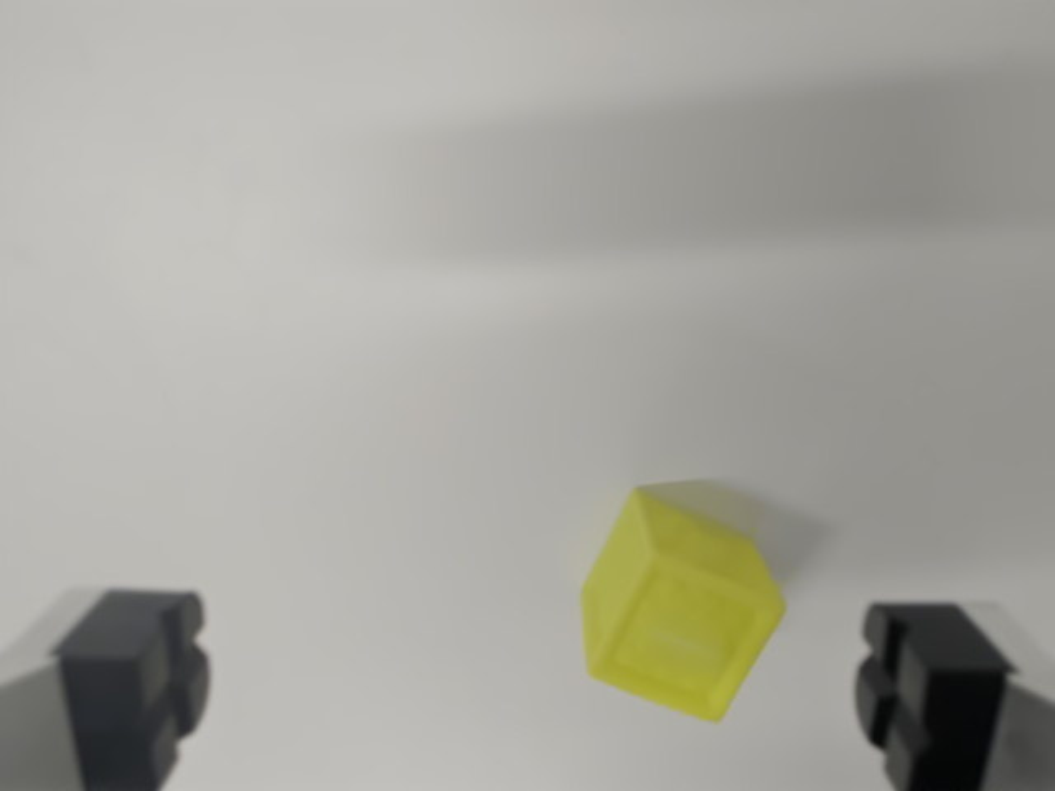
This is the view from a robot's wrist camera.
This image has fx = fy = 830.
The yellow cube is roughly 7.1 centimetres across.
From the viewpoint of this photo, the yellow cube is 30.0 centimetres away.
